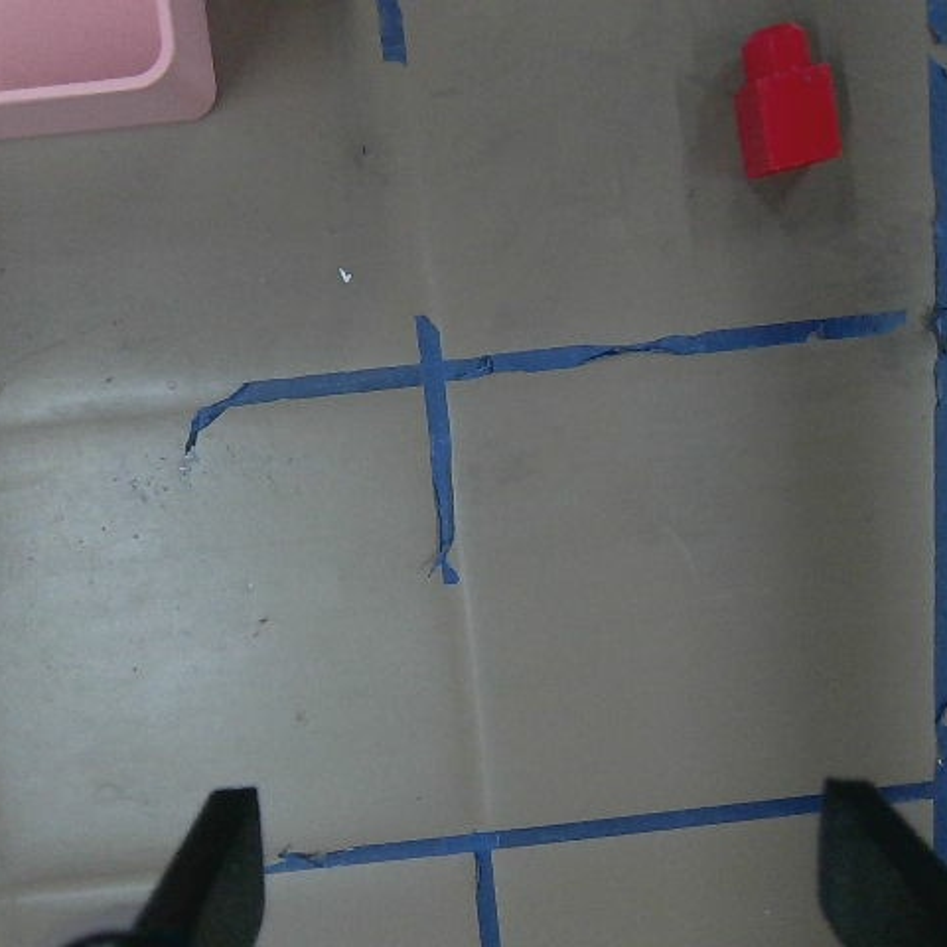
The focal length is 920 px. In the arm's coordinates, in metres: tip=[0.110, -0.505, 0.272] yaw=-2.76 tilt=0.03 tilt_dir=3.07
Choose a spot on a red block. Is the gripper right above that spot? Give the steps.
Red block: pixel (786, 103)
Spot straight below the gripper: (478, 523)
Error right in the picture ~ 0.128 m
Error up in the picture ~ 0.177 m
Picture right, in the arm's axes = (cos(yaw), sin(yaw)) = (cos(-2.76), sin(-2.76)) = (-0.928, -0.372)
Picture up, in the arm's axes = (-sin(yaw), cos(yaw)) = (0.372, -0.928)
Move = error right * picture right + error up * picture up = 0.128 * (-0.928, -0.372) + 0.177 * (0.372, -0.928) = (-0.053, -0.212) m
Goal = tip + move = (0.110, -0.505) + (-0.053, -0.212) = (0.057, -0.717) m
Distance to move = sqrt((-0.053)**2 + (-0.212)**2) = 0.219 m
Lined up (within 0.02 m)? 0.219 >= 0.02, so no
